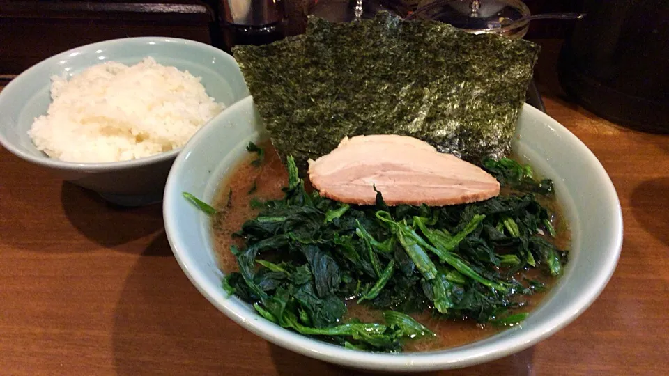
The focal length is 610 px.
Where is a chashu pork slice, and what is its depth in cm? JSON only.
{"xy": [398, 174], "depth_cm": 31.7}
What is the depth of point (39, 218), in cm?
35.2
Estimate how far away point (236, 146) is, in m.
0.332
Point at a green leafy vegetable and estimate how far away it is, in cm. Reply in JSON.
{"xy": [389, 264], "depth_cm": 27.5}
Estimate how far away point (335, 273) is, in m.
0.272
